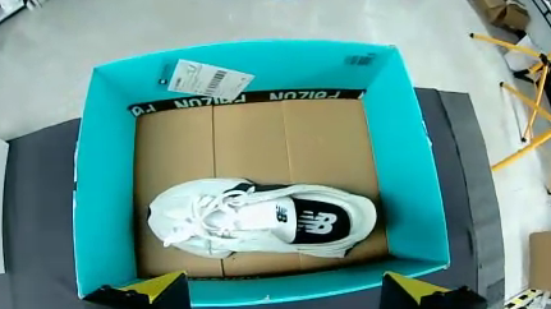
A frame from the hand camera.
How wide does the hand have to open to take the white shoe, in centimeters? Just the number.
7.6
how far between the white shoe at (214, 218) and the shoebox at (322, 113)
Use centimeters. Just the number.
25.0
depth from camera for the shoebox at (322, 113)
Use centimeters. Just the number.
43.3
